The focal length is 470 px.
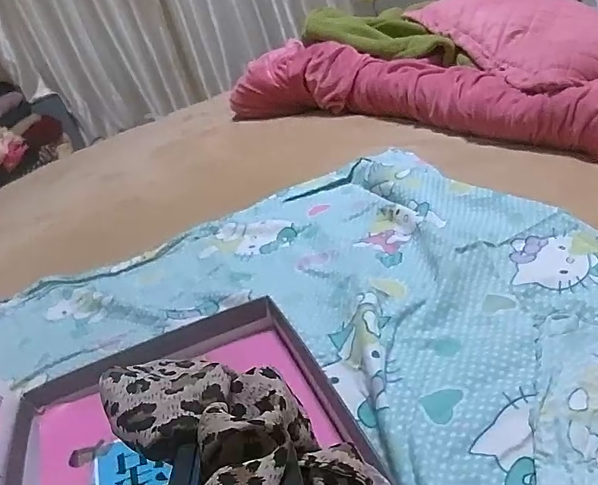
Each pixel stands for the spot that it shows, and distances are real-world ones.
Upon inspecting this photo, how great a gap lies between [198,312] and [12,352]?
240 mm

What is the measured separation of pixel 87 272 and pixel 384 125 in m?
0.557

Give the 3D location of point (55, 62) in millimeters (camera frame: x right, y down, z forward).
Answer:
(-1342, -1108, 2317)

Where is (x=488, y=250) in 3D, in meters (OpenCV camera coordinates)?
(0.161, 0.001, 0.376)

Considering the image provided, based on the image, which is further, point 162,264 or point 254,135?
point 254,135

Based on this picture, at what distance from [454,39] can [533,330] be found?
2.573ft

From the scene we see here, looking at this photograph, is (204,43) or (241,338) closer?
(241,338)

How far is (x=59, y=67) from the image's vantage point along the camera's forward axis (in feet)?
7.686

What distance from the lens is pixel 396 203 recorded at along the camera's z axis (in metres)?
0.526

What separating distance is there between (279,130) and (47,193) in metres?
0.674

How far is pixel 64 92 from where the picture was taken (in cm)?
240.5

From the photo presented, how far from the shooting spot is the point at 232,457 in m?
0.100

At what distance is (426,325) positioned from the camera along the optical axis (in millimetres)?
327

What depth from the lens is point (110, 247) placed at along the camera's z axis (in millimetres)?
639

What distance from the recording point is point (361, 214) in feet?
1.725

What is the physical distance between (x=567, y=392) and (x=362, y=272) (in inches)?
7.98

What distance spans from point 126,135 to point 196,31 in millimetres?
1386

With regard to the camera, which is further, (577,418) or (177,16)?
(177,16)

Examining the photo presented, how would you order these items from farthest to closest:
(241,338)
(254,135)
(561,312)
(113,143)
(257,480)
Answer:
(113,143) > (254,135) > (241,338) > (561,312) > (257,480)

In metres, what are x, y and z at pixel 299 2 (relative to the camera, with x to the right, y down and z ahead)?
(0.049, -1.589, 2.805)

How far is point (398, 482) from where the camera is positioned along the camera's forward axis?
22.2cm

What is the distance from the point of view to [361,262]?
0.420 meters

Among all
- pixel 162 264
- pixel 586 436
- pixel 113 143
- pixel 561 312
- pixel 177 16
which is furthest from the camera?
pixel 177 16
